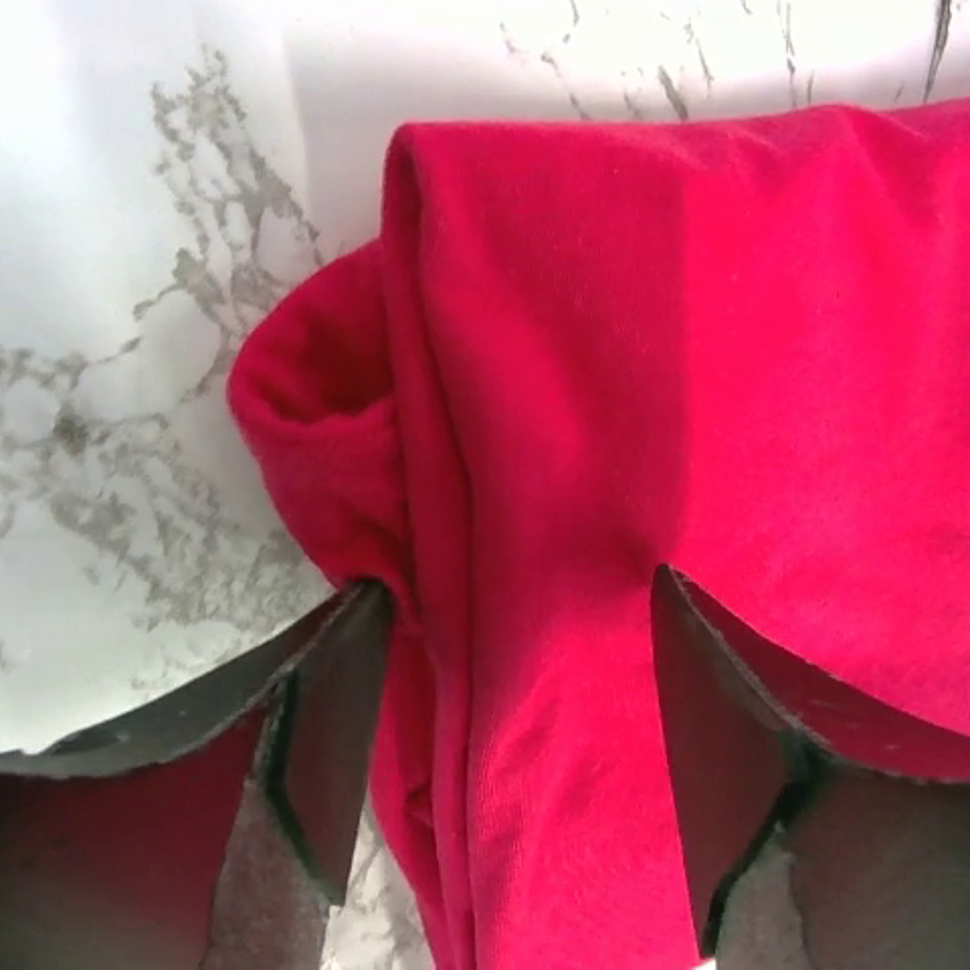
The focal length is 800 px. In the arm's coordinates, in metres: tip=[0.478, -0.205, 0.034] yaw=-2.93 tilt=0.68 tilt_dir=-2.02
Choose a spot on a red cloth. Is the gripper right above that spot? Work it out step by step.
Red cloth: pixel (789, 358)
Where the gripper would land: (515, 587)
Offset right in the picture ≈ 0.052 m
Offset up in the picture ≈ 0.040 m
Picture right, in the arm's axes = (cos(yaw), sin(yaw)) = (cos(-2.93), sin(-2.93)) = (-0.978, -0.210)
Picture up, in the arm's axes = (-sin(yaw), cos(yaw)) = (0.210, -0.978)
Move = offset right × picture right + offset up × picture up = 0.052 × (-0.978, -0.210) + 0.040 × (0.210, -0.978) = (-0.042, -0.050) m
Goal = tip + move = (0.478, -0.205) + (-0.042, -0.050) = (0.436, -0.255) m
Length of the move = √((-0.042)² + (-0.050)²) = 0.065 m
Lined up (within 0.02 m)? 0.065 ≥ 0.02, so no
